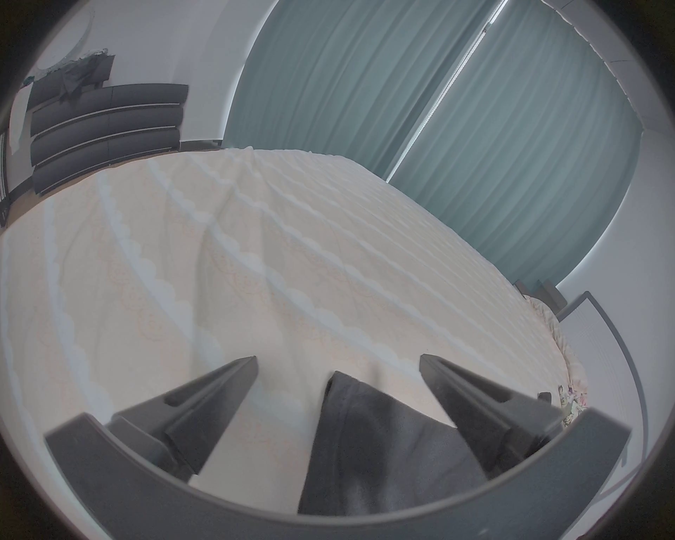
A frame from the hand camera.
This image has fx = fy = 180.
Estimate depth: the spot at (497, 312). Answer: 37.8 centimetres.
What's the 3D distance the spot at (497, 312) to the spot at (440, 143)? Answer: 109.5 centimetres.
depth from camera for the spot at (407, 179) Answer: 112.6 centimetres.
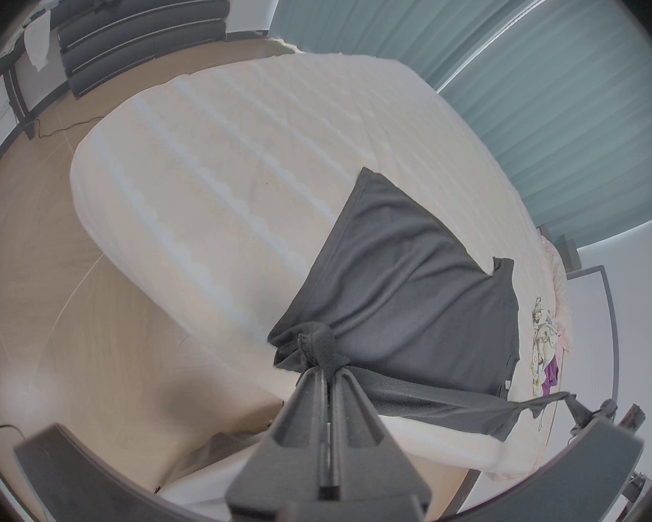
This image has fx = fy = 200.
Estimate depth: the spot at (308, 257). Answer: 21.5 centimetres.
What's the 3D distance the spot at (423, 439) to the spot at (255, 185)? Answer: 41.7 centimetres.
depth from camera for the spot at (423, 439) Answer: 20.4 centimetres.
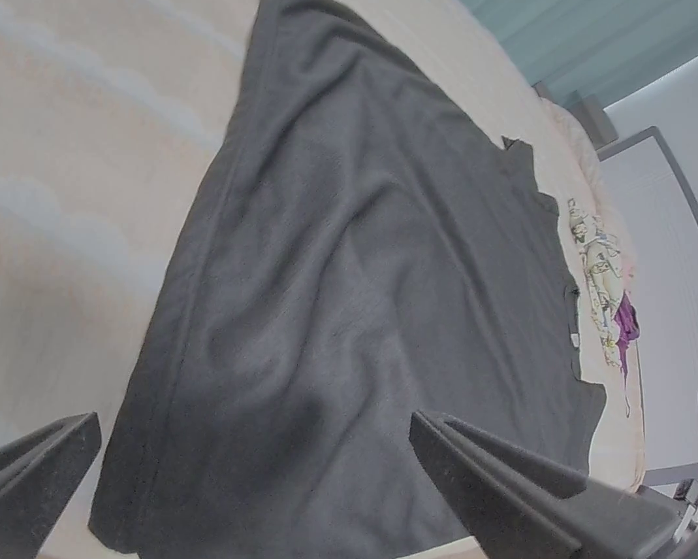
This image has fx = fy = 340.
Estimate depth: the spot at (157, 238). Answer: 11.5 centimetres.
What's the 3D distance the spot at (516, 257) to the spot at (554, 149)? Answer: 86.1 centimetres.
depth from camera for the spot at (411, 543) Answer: 17.0 centimetres.
